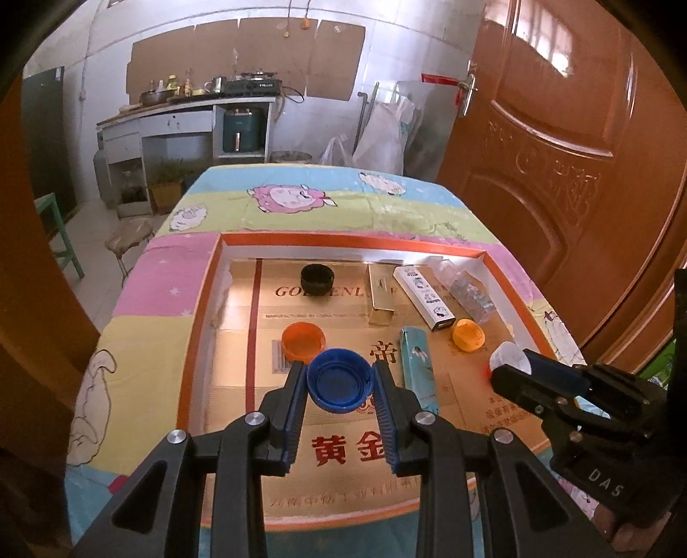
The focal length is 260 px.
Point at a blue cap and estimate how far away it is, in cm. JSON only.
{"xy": [339, 376], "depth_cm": 12.0}
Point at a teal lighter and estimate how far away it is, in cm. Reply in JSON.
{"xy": [418, 372], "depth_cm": 17.5}
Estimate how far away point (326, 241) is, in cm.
24.8
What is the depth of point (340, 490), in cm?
12.4
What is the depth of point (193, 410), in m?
0.129
